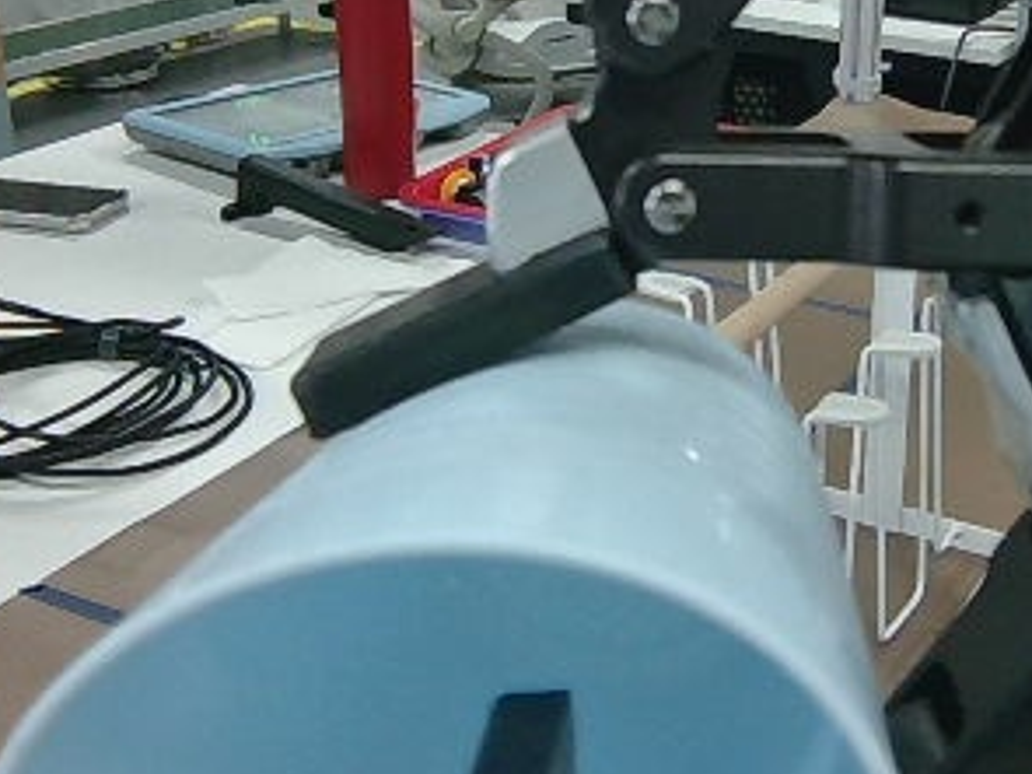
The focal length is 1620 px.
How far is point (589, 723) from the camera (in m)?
0.173
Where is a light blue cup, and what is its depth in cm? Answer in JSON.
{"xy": [589, 520], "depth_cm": 13.2}
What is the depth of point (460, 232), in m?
1.313
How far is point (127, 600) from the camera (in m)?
0.710
